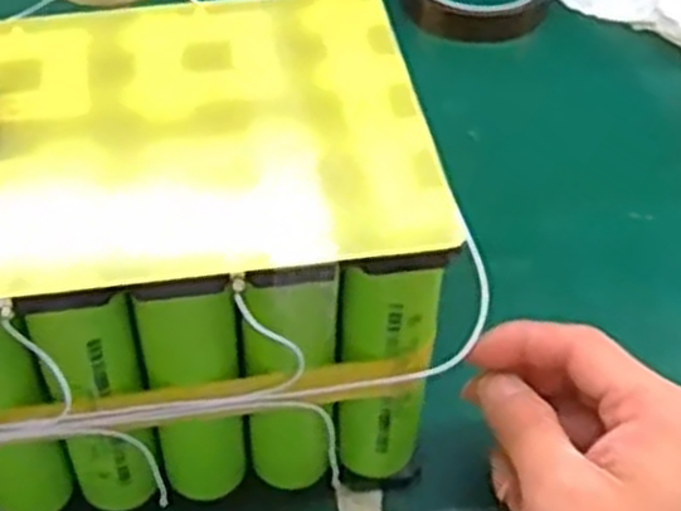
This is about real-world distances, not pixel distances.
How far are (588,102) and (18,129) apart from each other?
1.140ft

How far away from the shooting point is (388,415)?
37.0cm

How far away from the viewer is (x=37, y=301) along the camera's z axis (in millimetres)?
290

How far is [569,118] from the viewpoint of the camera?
0.565 metres

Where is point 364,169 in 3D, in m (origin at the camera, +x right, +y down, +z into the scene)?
(0.007, -0.028, 0.319)

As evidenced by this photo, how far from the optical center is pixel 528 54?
1.992 ft

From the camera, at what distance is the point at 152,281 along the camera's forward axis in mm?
291

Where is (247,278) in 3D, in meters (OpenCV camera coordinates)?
(-0.029, 0.007, 0.298)

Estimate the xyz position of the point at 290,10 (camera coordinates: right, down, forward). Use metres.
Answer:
(-0.020, -0.094, 0.381)

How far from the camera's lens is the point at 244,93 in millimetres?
348

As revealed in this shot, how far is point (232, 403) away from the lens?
1.120 feet

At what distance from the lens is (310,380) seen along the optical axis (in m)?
0.341

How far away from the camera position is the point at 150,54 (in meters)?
0.360

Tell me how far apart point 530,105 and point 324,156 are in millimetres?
283
